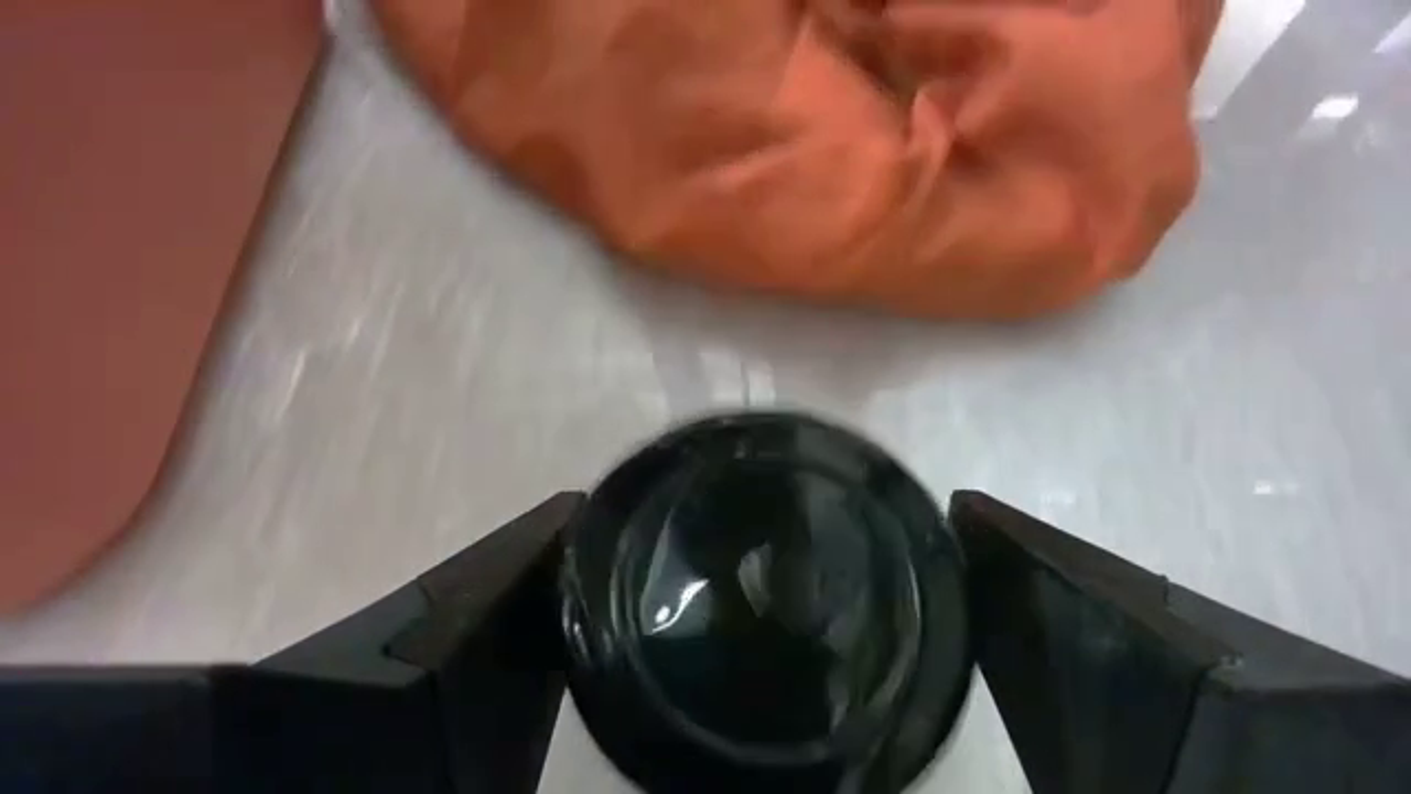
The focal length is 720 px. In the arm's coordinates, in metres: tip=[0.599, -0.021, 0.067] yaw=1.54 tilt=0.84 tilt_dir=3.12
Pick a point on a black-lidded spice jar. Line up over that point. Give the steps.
Black-lidded spice jar: at (761, 596)
Where the gripper would land: (776, 528)
Gap right in the picture ≈ -0.004 m
Gap up in the picture ≈ -0.016 m
Picture right, in the arm's axes = (cos(yaw), sin(yaw)) = (cos(1.54), sin(1.54)) = (0.031, 1.000)
Picture up, in the arm's axes = (-sin(yaw), cos(yaw)) = (-1.000, 0.031)
Move = gap right × picture right + gap up × picture up = -0.004 × (0.031, 1.000) + (-0.016) × (-1.000, 0.031) = (0.016, -0.004) m
Goal = tip + move = (0.599, -0.021) + (0.016, -0.004) = (0.615, -0.025) m
Length of the move = √(0.016² + (-0.004)²) = 0.016 m
Lined up before moving (within 0.02 m)? 0.016 < 0.02, so yes
